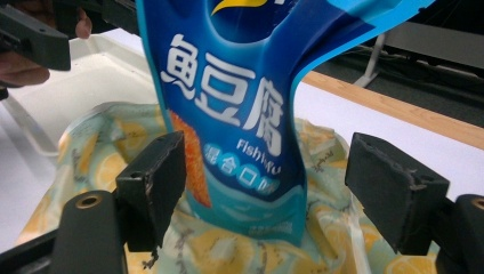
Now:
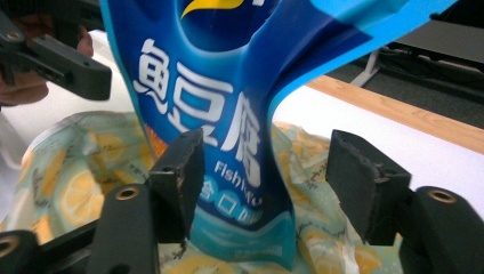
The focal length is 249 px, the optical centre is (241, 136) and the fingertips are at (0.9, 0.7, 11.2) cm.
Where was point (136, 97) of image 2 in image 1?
[160, 87]
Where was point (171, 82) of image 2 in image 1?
[199, 71]
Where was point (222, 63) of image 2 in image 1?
[246, 53]
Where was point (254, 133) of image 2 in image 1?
[278, 107]
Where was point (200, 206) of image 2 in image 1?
[222, 181]
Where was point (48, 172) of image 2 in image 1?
[85, 153]
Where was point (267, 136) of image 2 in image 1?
[289, 109]
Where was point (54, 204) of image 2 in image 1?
[90, 180]
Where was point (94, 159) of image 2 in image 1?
[118, 145]
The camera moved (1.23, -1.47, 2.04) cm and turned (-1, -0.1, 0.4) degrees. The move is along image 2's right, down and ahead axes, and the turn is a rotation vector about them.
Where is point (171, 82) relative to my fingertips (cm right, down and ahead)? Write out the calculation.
Same point in image 1: (199, 71)
Lens distortion: small
Corrected for the turn = (199, 71) rotated by (1, 0.1, -0.4) degrees = (199, 67)
Parallax in x = 199 - 171 = 28 px
Pixels from centre = 199 - 241 = -42 px
Depth = (focal length · move right - pixels from centre · move ahead) / parallax = (249 · 1.23 - (-42) · 2.04) / 28 = (306.27 - (-85.68)) / 28 = 391.95 / 28 = 14.0 cm
Right of the camera = (x - centre x) · depth / focal length = (171 - 241) · 14.0 / 249 = -3.9 cm
Down from the camera = (y - centre y) · depth / focal length = (82 - 136) · 14.0 / 249 = -3.0 cm
Offset = (right, down, depth) - fingertips = (-3.9, -3.0, 14.0) - (0.9, 0.7, 11.2) = (-4.8, -3.7, 2.8) cm
Is that point where the fingertips would close? no
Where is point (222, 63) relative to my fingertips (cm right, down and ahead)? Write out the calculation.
Same point in image 1: (246, 53)
Lens distortion: small
Corrected for the turn = (246, 53) rotated by (1, 0.1, -0.4) degrees = (246, 48)
Parallax in x = 246 - 222 = 24 px
Pixels from centre = 246 - 241 = 5 px
Depth = (focal length · move right - pixels from centre · move ahead) / parallax = (249 · 1.23 - 5 · 2.04) / 24 = (306.27 - 10.2) / 24 = 296.07 / 24 = 12.3 cm
Right of the camera = (x - centre x) · depth / focal length = (222 - 241) · 12.3 / 249 = -0.9 cm
Down from the camera = (y - centre y) · depth / focal length = (63 - 136) · 12.3 / 249 = -3.6 cm
Offset = (right, down, depth) - fingertips = (-0.9, -3.6, 12.3) - (0.9, 0.7, 11.2) = (-1.8, -4.3, 1.1) cm
Is that point where the fingertips would close? no
